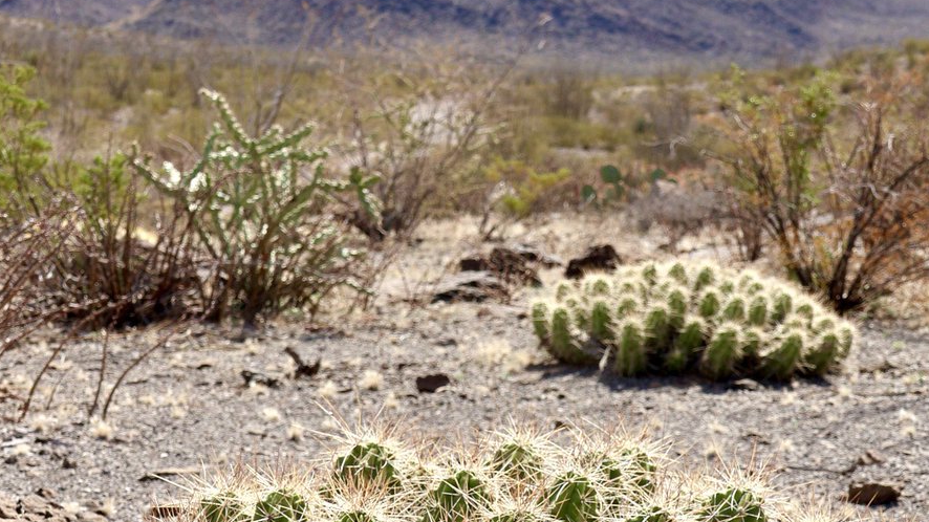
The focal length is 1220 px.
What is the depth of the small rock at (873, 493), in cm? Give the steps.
Endpoints: (847, 494), (901, 493)
Actual span ≈ 20.2 cm
Apparent span = √((901 - 847)² + (494 - 493)²) = 54 px
Distance = focal length · actual span / apparent span = 1220 · 20.2 / 54 = 456.4 cm
